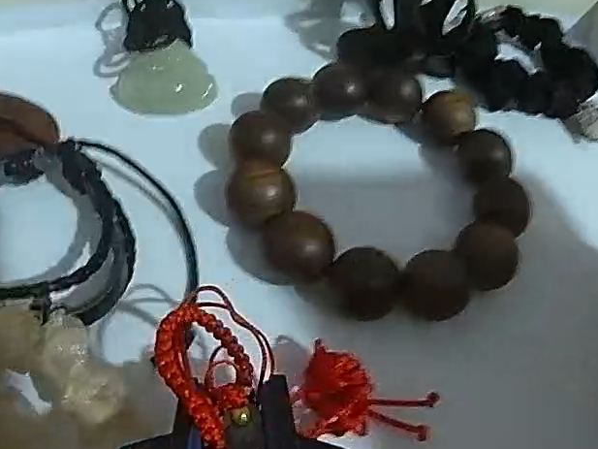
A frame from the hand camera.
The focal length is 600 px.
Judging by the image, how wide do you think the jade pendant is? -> about 3.3 cm
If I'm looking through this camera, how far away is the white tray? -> about 13.9 cm
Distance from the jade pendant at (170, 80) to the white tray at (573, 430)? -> about 16.4 cm
